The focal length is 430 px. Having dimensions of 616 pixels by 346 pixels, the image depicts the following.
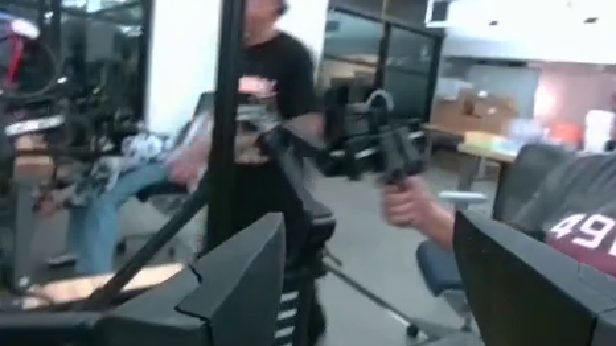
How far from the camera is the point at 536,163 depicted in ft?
7.431

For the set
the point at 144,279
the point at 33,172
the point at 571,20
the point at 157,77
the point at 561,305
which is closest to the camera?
the point at 561,305

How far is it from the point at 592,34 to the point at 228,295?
532.6 centimetres

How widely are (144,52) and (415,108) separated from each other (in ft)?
10.371

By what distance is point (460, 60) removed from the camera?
5026 mm

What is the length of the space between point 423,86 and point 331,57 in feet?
4.166

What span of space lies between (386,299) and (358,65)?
3005mm

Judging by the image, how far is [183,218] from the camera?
852 millimetres

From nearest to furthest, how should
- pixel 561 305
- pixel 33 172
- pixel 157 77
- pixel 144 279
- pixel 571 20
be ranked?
pixel 561 305 → pixel 33 172 → pixel 144 279 → pixel 157 77 → pixel 571 20

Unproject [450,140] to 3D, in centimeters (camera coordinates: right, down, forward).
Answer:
(158.8, -36.3, 469.3)

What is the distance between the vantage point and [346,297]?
273.6cm

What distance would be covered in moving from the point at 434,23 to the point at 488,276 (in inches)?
219.22

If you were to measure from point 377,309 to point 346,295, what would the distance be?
225 mm

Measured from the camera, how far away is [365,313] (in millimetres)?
2557

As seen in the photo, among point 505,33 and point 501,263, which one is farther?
point 505,33

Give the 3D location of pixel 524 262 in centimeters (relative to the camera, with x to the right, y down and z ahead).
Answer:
(3.8, 1.6, 7.4)

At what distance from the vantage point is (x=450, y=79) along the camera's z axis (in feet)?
16.672

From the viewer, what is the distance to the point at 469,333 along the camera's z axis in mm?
2222

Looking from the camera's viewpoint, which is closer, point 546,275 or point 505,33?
point 546,275

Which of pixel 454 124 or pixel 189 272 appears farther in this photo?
pixel 454 124

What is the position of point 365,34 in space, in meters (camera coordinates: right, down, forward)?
(0.669, -1.600, 4.868)

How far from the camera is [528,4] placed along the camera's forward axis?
457.1 centimetres

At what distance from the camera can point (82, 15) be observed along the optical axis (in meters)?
3.550
